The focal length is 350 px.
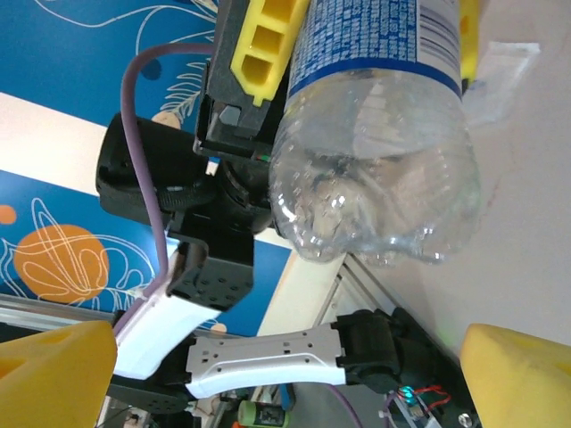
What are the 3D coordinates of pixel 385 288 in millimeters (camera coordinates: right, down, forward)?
(181, 132, 621)

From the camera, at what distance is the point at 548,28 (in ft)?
1.521

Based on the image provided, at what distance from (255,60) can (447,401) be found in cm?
47.3

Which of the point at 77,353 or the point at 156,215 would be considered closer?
the point at 77,353

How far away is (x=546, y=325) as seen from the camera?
362mm

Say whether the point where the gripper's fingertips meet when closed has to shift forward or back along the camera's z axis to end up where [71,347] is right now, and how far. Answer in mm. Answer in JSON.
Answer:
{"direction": "back", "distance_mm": 17}

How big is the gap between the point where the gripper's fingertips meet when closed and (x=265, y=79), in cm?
9.1

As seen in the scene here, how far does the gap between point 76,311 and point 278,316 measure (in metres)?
0.405

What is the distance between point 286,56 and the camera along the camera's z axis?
123 millimetres

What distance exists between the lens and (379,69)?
86 mm

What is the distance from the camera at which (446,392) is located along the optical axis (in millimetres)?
438

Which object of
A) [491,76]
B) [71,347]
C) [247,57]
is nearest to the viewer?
[71,347]

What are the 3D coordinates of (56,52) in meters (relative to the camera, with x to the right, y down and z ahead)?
(-0.347, -0.248, 0.530)

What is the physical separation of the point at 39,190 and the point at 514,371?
69.6 centimetres

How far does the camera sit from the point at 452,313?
47.4cm

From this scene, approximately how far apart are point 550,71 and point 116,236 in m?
0.711

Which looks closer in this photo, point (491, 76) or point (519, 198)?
point (519, 198)

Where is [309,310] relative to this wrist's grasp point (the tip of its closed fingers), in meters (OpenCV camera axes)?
(0.057, 0.187, 0.705)

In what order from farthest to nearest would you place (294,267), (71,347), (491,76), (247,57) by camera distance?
1. (294,267)
2. (491,76)
3. (247,57)
4. (71,347)

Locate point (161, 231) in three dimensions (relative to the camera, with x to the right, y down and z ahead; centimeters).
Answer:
(-8.6, 1.2, 24.6)

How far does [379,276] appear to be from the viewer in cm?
64.8

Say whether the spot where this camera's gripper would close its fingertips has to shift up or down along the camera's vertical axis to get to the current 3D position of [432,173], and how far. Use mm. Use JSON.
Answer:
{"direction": "up", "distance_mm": 43}

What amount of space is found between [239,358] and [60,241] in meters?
0.418

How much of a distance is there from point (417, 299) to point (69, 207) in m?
0.603

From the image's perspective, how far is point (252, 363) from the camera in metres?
0.421

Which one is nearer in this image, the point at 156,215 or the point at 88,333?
the point at 88,333

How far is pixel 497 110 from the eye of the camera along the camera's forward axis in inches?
19.45
